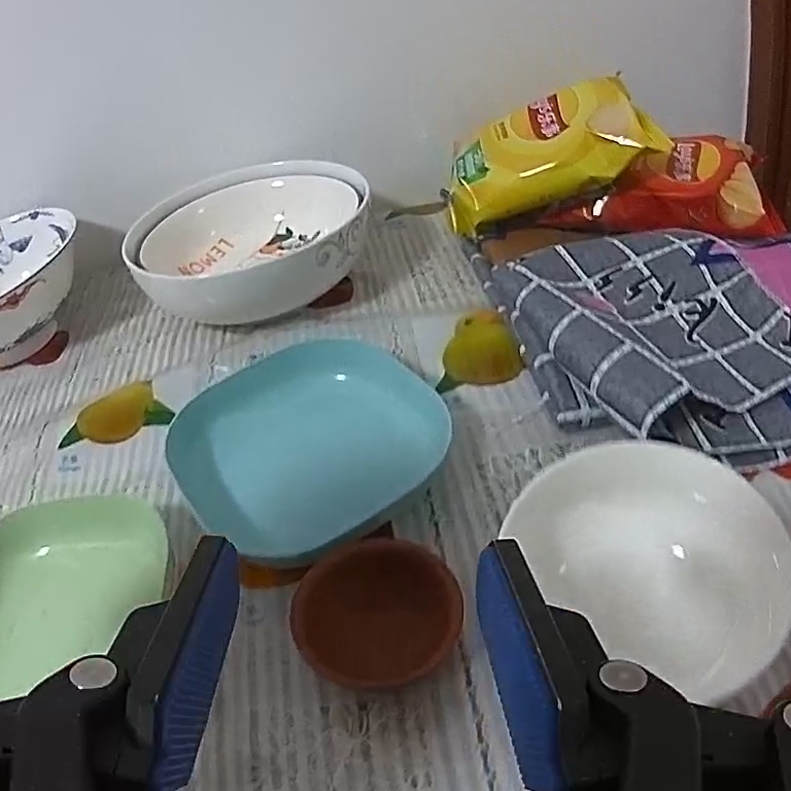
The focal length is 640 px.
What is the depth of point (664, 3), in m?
0.473
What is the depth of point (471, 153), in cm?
48.2
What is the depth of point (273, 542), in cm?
31.4
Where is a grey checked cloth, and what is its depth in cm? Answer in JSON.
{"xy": [754, 354], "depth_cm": 32.6}
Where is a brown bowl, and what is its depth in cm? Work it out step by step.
Pixel: (376, 615)
Endpoints: (294, 642), (459, 587)
Apparent size = sqrt((459 - 294)**2 + (642 - 587)**2) = 174 px
Actual size ~ 7.2 cm
Distance = focal length * actual size / apparent size = 640 * 7.2 / 174 = 26.5 cm
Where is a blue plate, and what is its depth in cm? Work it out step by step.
Pixel: (313, 442)
Endpoints: (193, 510), (428, 383)
Apparent size = sqrt((428 - 193)**2 + (510 - 383)**2) = 267 px
Actual size ~ 14.5 cm
Distance = focal length * actual size / apparent size = 640 * 14.5 / 267 = 34.8 cm
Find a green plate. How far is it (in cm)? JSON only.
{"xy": [49, 582], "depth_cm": 30.4}
